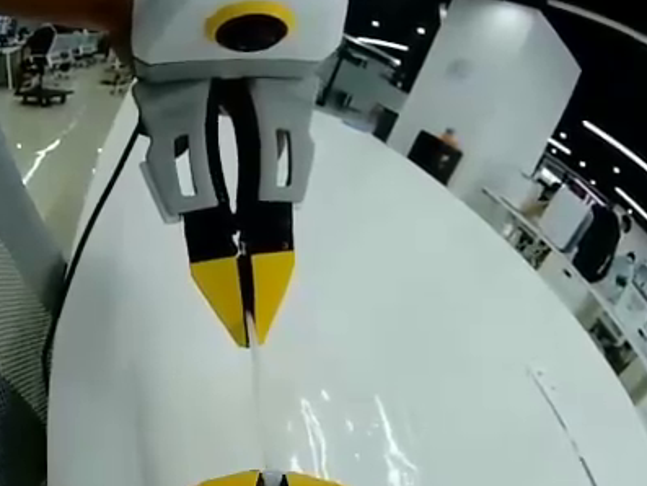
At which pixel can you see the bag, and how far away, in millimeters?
[343, 442], 226 millimeters

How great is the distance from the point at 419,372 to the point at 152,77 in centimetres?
34.3

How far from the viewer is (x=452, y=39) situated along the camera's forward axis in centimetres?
221.1

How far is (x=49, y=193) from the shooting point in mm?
1595

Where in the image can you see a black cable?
[85,235]

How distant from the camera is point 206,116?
0.146 metres

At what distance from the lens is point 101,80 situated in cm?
408.5

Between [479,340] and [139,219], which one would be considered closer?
[139,219]

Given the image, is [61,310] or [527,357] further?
[527,357]

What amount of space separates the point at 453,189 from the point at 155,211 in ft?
8.076

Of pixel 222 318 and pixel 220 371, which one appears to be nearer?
pixel 222 318

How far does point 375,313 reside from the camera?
0.390 meters

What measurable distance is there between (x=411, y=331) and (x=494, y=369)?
0.146m

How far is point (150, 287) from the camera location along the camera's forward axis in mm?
277

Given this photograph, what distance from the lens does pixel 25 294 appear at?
0.211 m

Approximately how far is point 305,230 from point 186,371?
0.302 meters

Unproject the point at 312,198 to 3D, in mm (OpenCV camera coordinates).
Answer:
(-19, -81, 617)

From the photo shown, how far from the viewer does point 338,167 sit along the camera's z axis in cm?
89.5

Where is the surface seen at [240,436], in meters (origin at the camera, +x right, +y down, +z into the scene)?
(-0.053, 0.127, 0.197)
